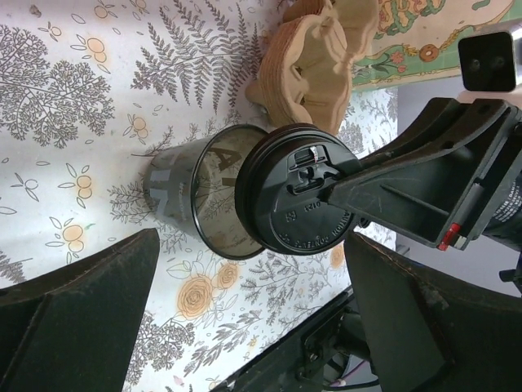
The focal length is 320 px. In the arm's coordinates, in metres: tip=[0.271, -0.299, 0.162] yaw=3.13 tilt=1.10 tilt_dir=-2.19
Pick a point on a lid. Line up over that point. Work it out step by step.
Lid: pixel (306, 188)
Spot straight below the gripper: (116, 214)
Error right in the picture ≈ 0.055 m
Error up in the picture ≈ 0.023 m
Picture right, in the arm's axes = (cos(yaw), sin(yaw)) = (cos(3.13), sin(3.13)) = (-1.000, 0.012)
Picture up, in the arm's axes = (-sin(yaw), cos(yaw)) = (-0.012, -1.000)
Move = error right × picture right + error up × picture up = 0.055 × (-1.000, 0.012) + 0.023 × (-0.012, -1.000) = (-0.055, -0.022) m
Target = tip + move = (0.271, -0.299) + (-0.055, -0.022) = (0.216, -0.321) m
Length of the move = √((-0.055)² + (-0.022)²) = 0.059 m
Lined up to begin with (within 0.02 m)? 0.059 ≥ 0.02, so no
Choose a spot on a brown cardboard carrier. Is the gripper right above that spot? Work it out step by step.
Brown cardboard carrier: pixel (314, 60)
Spot straight below the gripper: (116, 214)
Error right in the picture ≈ 0.179 m
Error up in the picture ≈ 0.149 m
Picture right, in the arm's axes = (cos(yaw), sin(yaw)) = (cos(3.13), sin(3.13)) = (-1.000, 0.012)
Picture up, in the arm's axes = (-sin(yaw), cos(yaw)) = (-0.012, -1.000)
Move = error right × picture right + error up × picture up = 0.179 × (-1.000, 0.012) + 0.149 × (-0.012, -1.000) = (-0.181, -0.147) m
Target = tip + move = (0.271, -0.299) + (-0.181, -0.147) = (0.090, -0.446) m
Length of the move = √((-0.181)² + (-0.147)²) = 0.233 m
Lined up (within 0.02 m)? 0.233 ≥ 0.02, so no
